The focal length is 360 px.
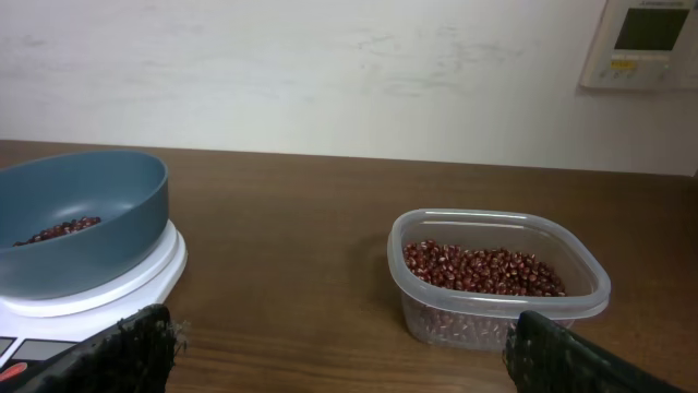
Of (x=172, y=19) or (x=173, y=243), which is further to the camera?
(x=172, y=19)

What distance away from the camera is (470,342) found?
10.71 inches

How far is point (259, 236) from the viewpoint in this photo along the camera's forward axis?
41.8cm

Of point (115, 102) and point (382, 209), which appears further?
point (115, 102)

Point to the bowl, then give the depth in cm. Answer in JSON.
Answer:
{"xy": [88, 213], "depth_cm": 36.6}

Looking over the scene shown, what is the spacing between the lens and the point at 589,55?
51.7 cm

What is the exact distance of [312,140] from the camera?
0.62m

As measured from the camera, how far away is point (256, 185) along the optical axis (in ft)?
1.73

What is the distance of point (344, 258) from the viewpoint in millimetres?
388

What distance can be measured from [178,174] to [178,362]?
0.35 meters

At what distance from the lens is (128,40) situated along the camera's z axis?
1.832 ft

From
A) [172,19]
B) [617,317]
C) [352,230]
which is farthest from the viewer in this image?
[172,19]

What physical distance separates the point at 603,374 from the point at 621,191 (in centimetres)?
61.6

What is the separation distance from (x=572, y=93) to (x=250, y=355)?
1.918ft

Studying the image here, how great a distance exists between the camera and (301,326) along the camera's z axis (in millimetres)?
305

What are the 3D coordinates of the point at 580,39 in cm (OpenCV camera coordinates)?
(34.4, -22.9, 51.3)

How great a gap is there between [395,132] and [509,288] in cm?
36.1

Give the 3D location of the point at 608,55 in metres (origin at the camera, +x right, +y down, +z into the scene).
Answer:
(0.379, -0.204, 0.507)
